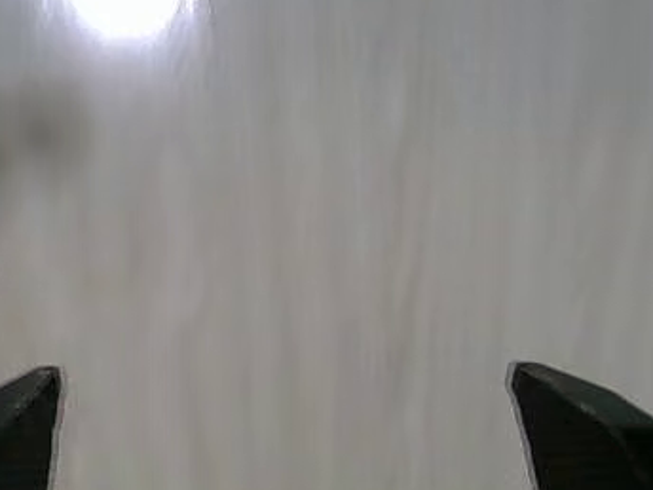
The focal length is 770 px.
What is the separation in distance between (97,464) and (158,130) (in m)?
0.215

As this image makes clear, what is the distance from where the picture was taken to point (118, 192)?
42.3 centimetres

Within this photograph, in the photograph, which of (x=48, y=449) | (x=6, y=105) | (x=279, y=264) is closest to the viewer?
(x=48, y=449)

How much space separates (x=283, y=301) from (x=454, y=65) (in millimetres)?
171

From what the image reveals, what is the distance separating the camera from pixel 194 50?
1.355 feet

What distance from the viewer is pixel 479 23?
0.461 m

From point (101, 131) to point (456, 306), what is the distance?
0.258 metres

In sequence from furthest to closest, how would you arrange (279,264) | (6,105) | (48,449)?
(279,264) → (6,105) → (48,449)

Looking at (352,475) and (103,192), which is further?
(352,475)

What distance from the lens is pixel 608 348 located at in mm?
587

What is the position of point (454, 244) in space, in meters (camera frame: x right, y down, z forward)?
(0.080, 0.000, 0.507)

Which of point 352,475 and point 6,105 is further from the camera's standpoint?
point 352,475

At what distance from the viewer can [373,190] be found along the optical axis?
47.5 centimetres

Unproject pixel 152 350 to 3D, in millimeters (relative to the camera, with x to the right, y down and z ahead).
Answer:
(-106, 64, 459)

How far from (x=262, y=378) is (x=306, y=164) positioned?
141mm

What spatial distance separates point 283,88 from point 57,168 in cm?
13.2

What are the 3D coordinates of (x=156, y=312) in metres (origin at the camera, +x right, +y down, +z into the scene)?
(-0.102, 0.040, 0.452)

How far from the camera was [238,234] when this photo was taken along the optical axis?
45.4 centimetres

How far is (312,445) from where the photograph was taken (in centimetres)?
52.3

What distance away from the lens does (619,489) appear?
86 mm

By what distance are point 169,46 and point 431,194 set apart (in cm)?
18.4

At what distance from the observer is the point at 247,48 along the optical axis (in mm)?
422

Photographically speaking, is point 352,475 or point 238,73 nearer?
point 238,73
